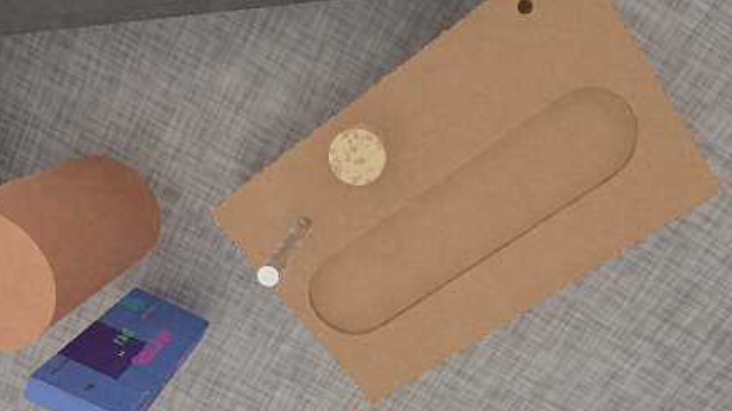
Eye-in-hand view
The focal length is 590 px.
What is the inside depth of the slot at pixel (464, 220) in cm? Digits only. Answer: 0.3
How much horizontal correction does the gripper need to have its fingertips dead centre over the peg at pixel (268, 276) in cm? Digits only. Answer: 4.5
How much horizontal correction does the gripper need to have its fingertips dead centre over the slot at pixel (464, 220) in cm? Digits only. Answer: 2.3
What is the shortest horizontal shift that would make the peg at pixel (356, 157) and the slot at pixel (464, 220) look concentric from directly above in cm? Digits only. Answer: 4.4
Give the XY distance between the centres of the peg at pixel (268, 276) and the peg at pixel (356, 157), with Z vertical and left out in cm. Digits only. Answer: 3.5
